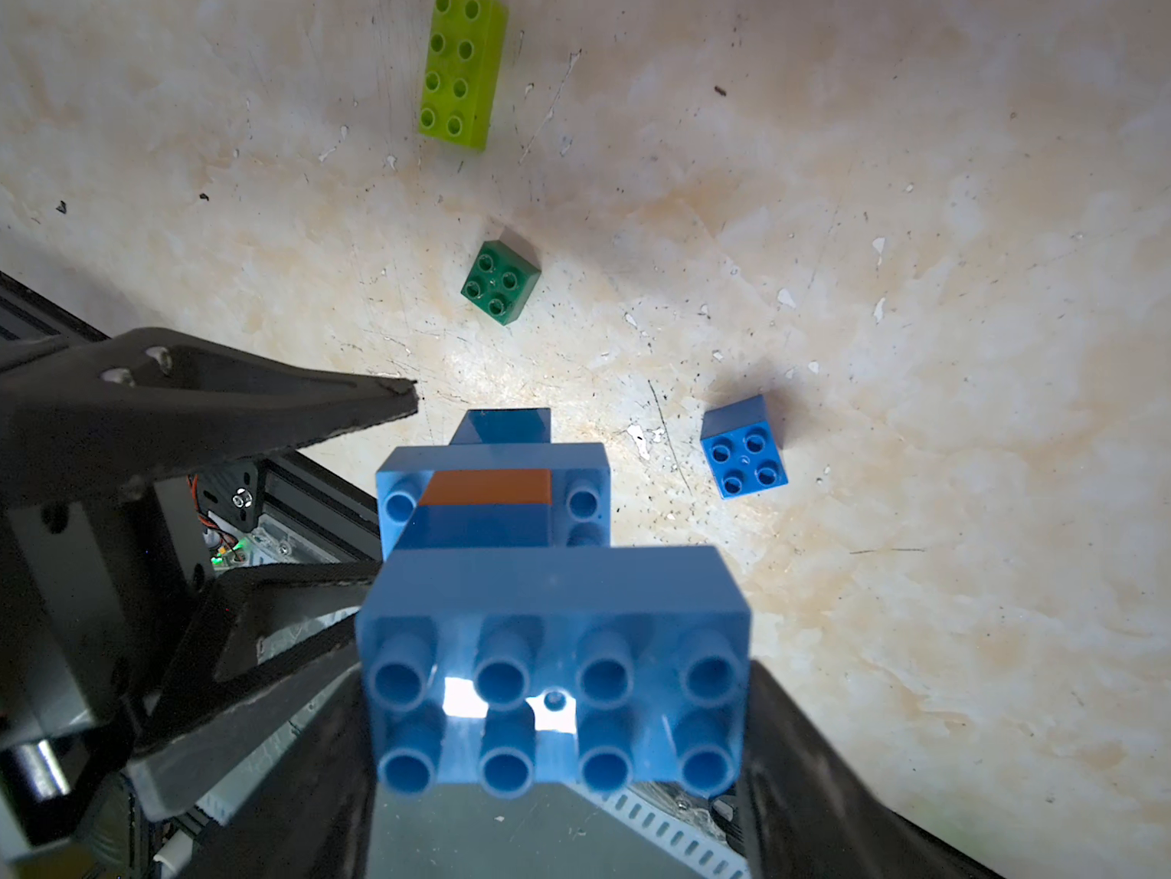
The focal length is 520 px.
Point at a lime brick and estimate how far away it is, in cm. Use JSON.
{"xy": [466, 40], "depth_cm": 25.0}
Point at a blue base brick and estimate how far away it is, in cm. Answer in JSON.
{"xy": [737, 440], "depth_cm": 24.5}
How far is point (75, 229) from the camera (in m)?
0.413
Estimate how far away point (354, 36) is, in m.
0.292
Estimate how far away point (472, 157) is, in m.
0.288
